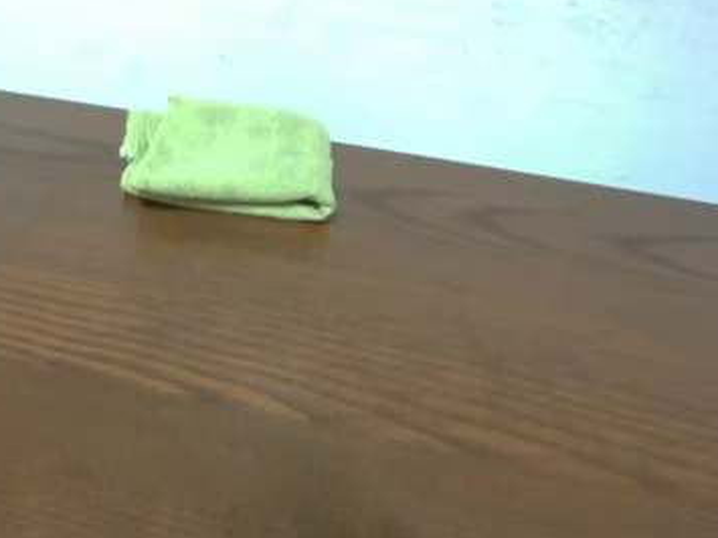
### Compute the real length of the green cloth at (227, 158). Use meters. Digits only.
0.154

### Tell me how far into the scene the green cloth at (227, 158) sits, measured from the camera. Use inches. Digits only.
18.7

